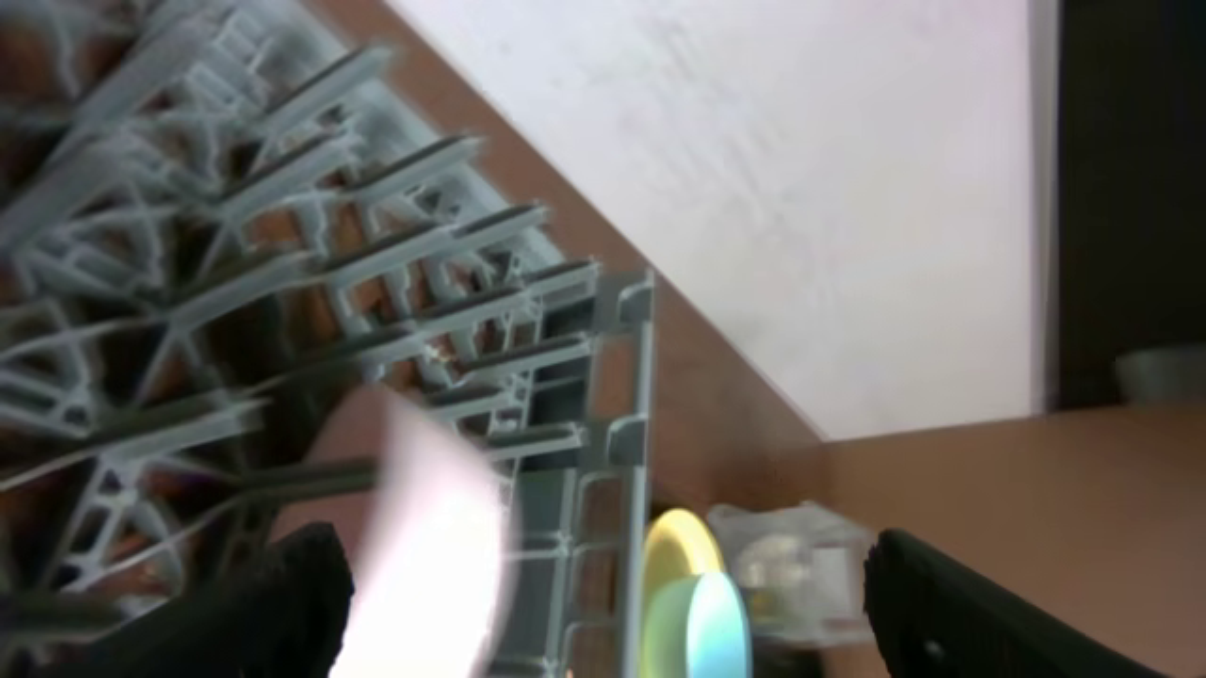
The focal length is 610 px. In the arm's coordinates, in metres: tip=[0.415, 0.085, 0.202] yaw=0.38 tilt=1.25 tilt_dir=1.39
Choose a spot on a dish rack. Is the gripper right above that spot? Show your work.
Dish rack: at (274, 185)
Where the gripper would land: (73, 597)
Gap right in the image ≈ 0.002 m
Gap up in the image ≈ 0.150 m
Image right, in the arm's axes = (cos(yaw), sin(yaw)) = (cos(0.38), sin(0.38)) = (0.929, 0.371)
Image up, in the arm's axes = (-sin(yaw), cos(yaw)) = (-0.371, 0.929)
Move = gap right · image right + gap up · image up = 0.002 · (0.929, 0.371) + 0.150 · (-0.371, 0.929) = (-0.054, 0.140) m
New position = tip + move = (0.415, 0.085) + (-0.054, 0.140) = (0.361, 0.225) m
Length of the move = √((-0.054)² + 0.140²) = 0.150 m
Lined up (within 0.02 m)? 0.150 ≥ 0.02, so no
